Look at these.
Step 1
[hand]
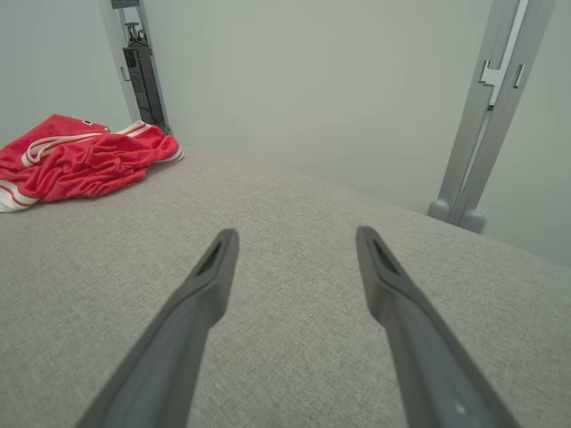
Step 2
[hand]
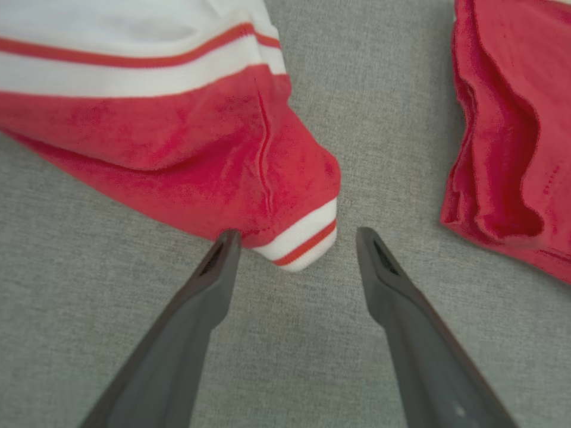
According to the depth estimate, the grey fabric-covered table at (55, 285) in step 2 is 4.8 inches from the camera.
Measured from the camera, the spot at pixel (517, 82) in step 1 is 17.8 inches away.
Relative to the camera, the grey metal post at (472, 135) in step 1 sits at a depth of 20.6 inches.
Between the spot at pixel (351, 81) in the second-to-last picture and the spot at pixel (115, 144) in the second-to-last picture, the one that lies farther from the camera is the spot at pixel (351, 81) in the second-to-last picture.
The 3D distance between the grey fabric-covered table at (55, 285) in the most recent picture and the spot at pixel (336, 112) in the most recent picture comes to 6.0 inches.
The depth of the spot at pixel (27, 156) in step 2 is 5.0 inches.
